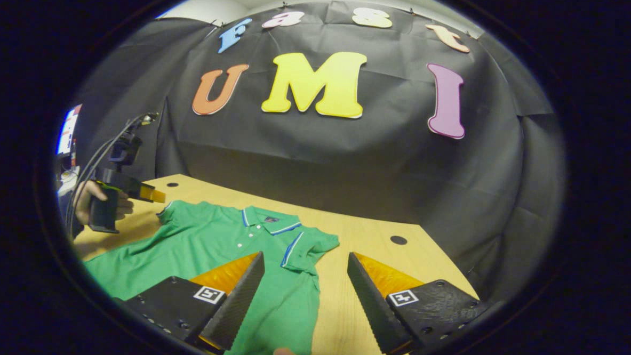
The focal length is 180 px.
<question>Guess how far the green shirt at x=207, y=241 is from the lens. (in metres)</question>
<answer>0.286</answer>
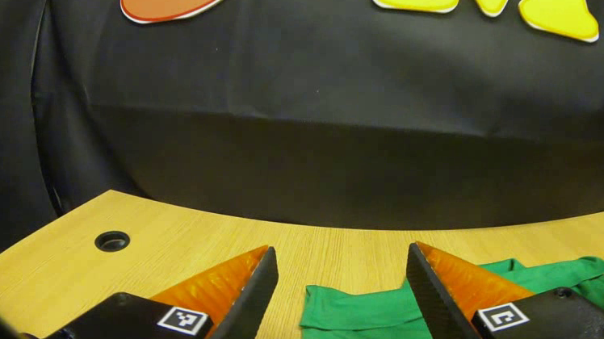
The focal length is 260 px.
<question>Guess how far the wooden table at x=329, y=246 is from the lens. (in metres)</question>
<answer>0.334</answer>
